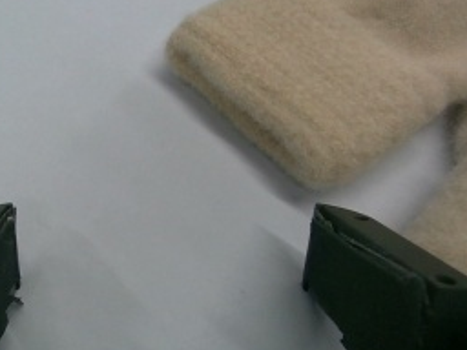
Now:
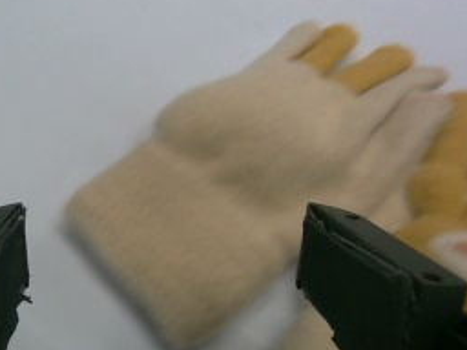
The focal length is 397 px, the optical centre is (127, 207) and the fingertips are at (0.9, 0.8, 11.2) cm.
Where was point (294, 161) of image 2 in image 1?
out of view
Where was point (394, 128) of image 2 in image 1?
out of view
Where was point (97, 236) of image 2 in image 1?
[216, 59]
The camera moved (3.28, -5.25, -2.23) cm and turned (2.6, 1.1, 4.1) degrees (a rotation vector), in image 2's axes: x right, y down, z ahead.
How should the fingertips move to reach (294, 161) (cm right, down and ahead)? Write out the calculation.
Same point in image 1: out of view, so can't triangulate
Depth by eye ≈ 15.4 cm
Right of the camera = (x − centre x) × depth ÷ focal length = (294 − 127) × 15.4 ÷ 397 = 6.5 cm
Down from the camera = (y − centre y) × depth ÷ focal length = (161 − 207) × 15.4 ÷ 397 = -1.8 cm
From the fingertips = (right, down, depth) − fingertips = (6.5, -1.8, 15.4) − (0.9, 0.8, 11.2) = (5.6, -2.6, 4.2) cm
Between the fingers? no
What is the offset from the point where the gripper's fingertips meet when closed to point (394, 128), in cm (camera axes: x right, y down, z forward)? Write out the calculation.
Same point in image 1: out of view, so can't triangulate
Depth by eye ≈ 17.0 cm
Right of the camera ≈ 11.6 cm
Down from the camera ≈ -3.4 cm
From the fingertips = (right, down, depth) − fingertips = (11.6, -3.4, 17.0) − (0.9, 0.8, 11.2) = (10.7, -4.2, 5.8) cm
Between the fingers? no
